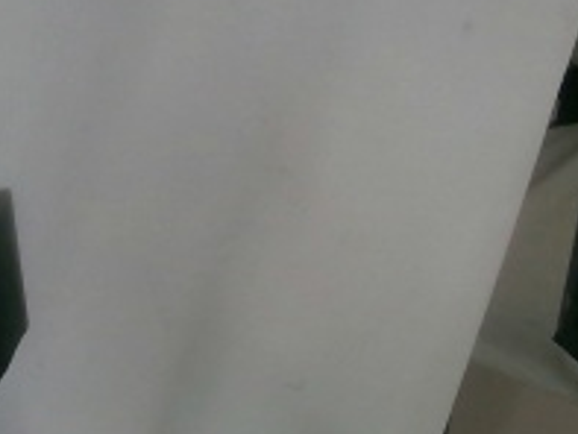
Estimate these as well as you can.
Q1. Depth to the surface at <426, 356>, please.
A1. About 24.9 cm from the camera.

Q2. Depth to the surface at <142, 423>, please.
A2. About 24.1 cm from the camera.

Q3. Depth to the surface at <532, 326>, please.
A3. About 39.5 cm from the camera.

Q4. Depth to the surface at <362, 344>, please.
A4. About 24.6 cm from the camera.

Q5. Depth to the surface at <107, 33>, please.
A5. About 22.1 cm from the camera.

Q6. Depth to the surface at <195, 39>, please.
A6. About 22.5 cm from the camera.

